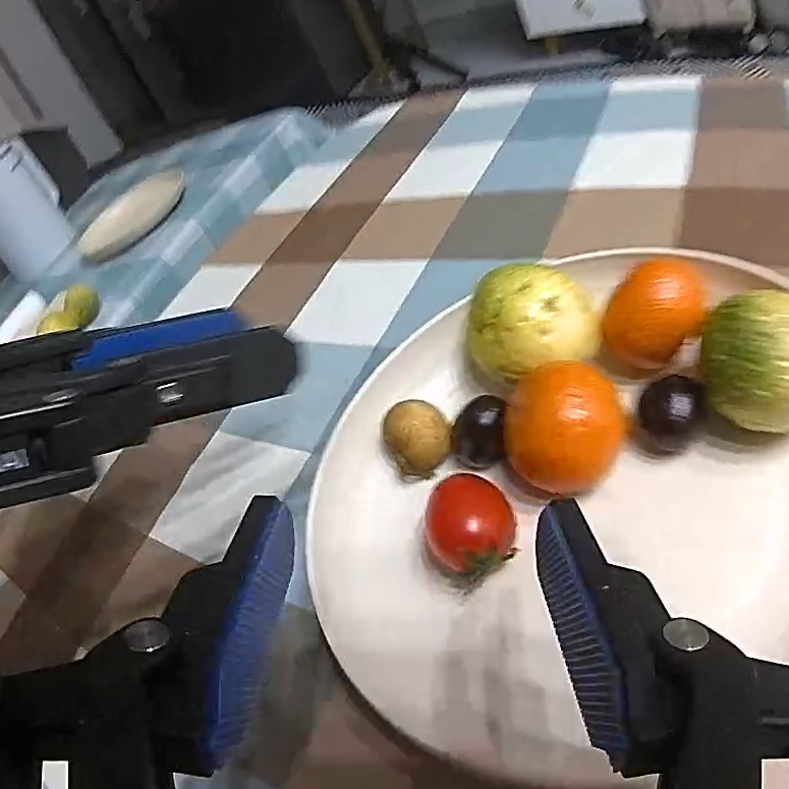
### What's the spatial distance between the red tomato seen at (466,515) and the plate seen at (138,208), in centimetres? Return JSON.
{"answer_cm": 84.1}

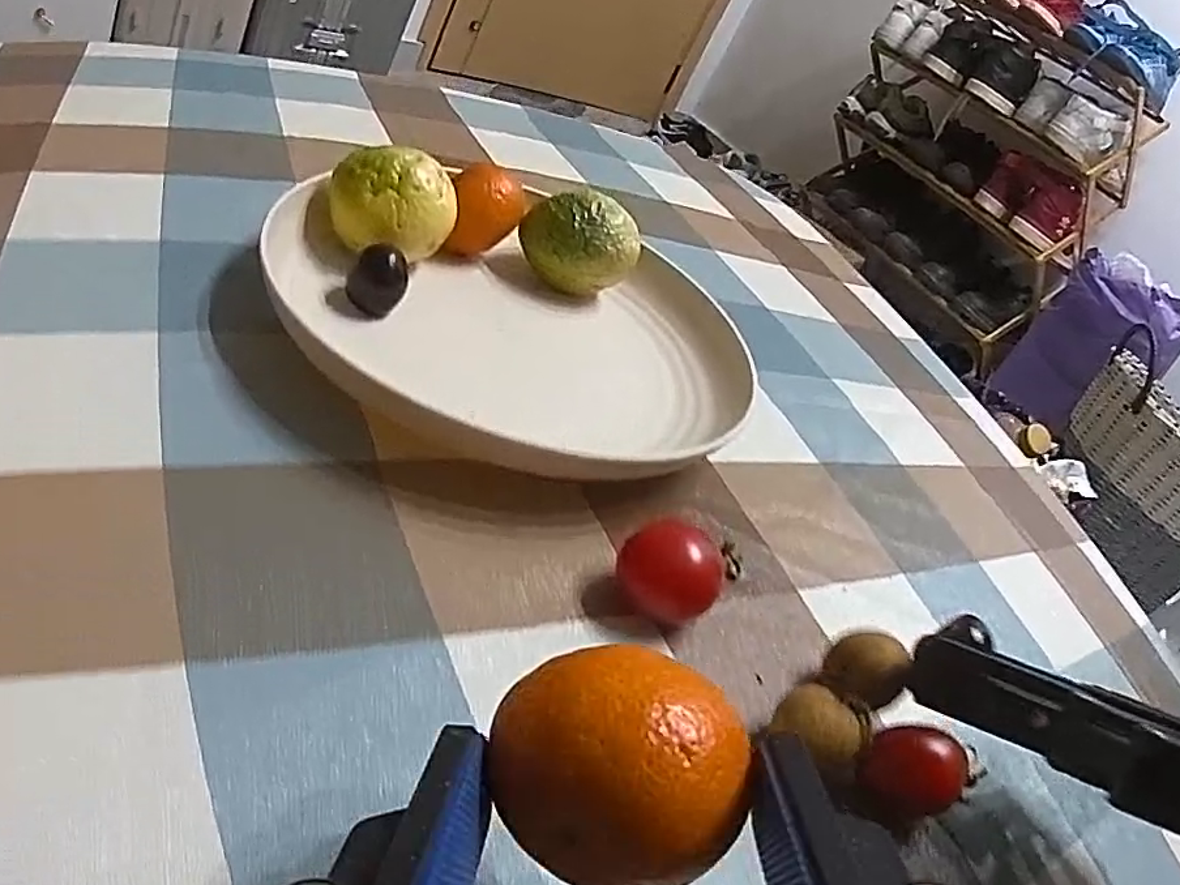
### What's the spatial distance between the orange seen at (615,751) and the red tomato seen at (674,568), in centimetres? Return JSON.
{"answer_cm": 11.2}

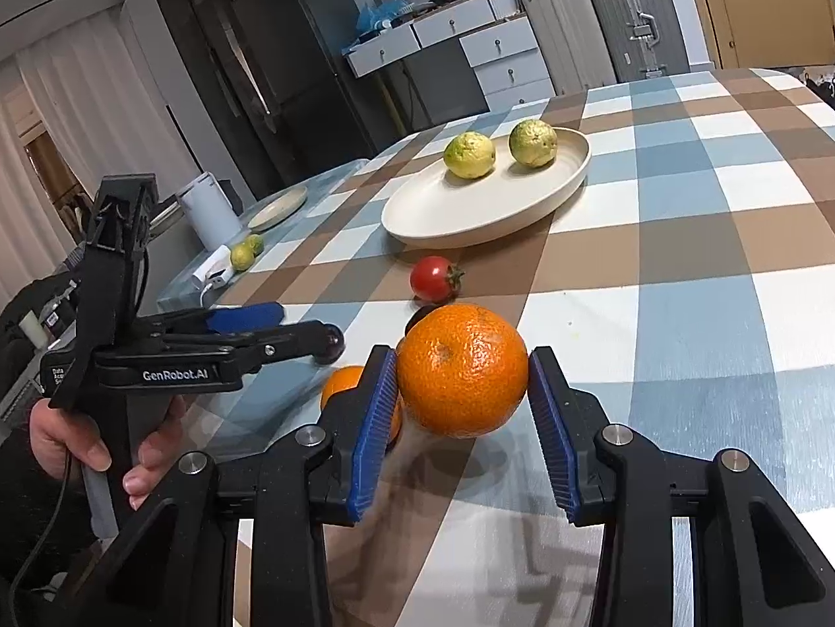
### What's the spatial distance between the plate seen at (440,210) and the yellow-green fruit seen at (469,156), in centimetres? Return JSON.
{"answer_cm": 6.1}

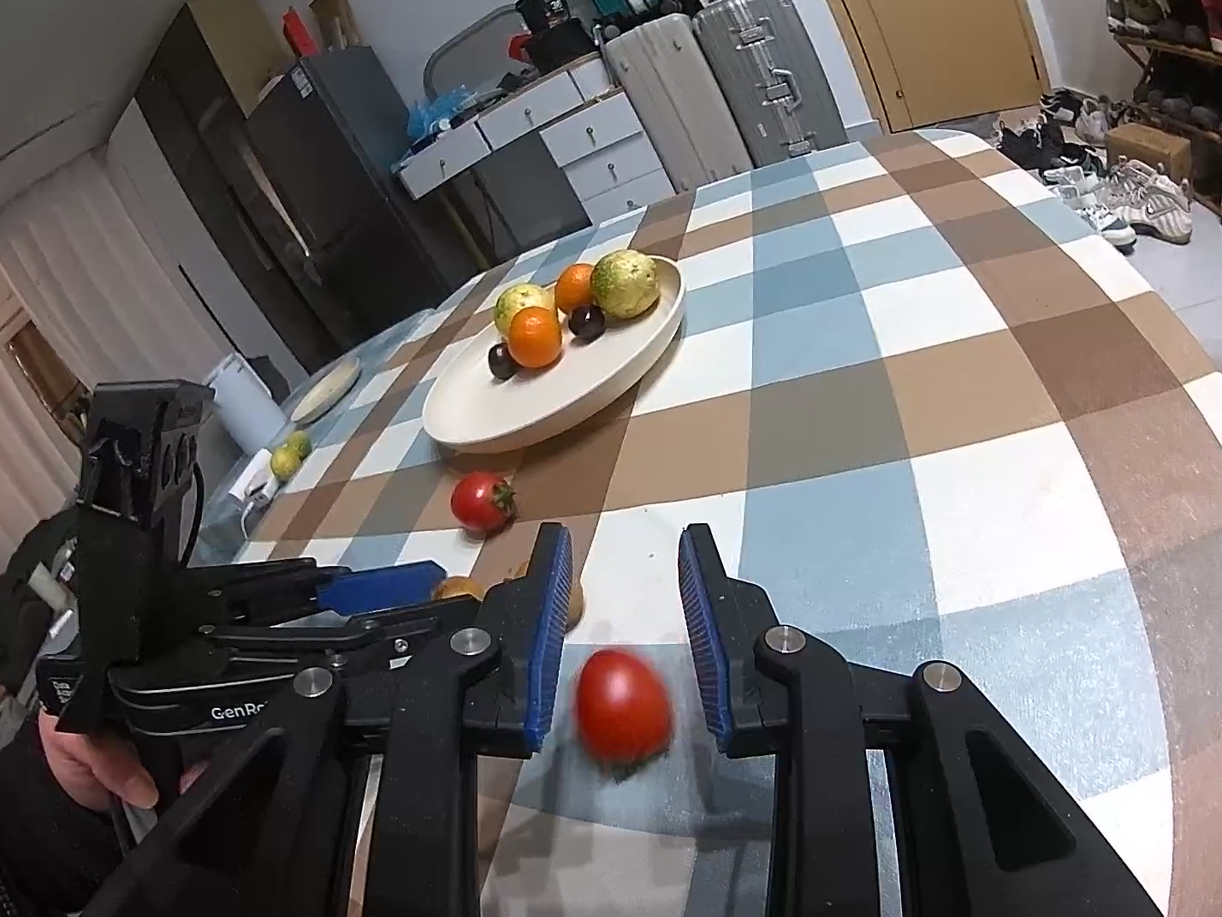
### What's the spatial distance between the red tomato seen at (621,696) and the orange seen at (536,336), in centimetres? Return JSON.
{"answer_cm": 25.5}

